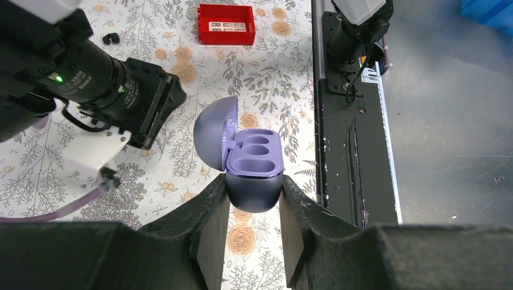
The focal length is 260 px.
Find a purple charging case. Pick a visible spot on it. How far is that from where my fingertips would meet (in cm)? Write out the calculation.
Where the fingertips would meet: pixel (253, 180), depth ≈ 14.9 cm
Purple charging case: pixel (242, 152), depth ≈ 12.8 cm
Ahead = object depth − fingertip depth = 12.8 − 14.9 = -2.1 cm
Right of the fingertips ≈ -0.5 cm
Down from the fingertips ≈ -1.6 cm
Distance = √(ahead² + right² + down²) = √((-2.1)² + (-0.5)² + (-1.6)²) = 2.7 cm
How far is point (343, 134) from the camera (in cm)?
45.7
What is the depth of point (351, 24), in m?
0.39
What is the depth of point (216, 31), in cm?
45.4
